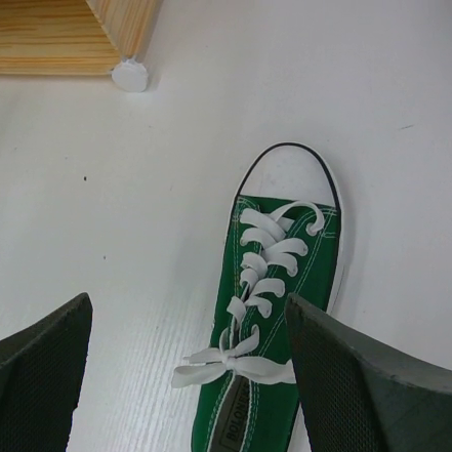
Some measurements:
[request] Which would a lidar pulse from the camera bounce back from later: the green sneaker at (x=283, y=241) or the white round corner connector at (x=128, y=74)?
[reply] the white round corner connector
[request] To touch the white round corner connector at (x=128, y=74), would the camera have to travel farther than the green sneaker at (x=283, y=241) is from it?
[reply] yes
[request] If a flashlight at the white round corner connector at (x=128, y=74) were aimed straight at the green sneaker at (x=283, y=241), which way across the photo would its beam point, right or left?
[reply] right
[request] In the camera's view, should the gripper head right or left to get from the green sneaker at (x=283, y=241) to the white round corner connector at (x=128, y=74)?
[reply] left
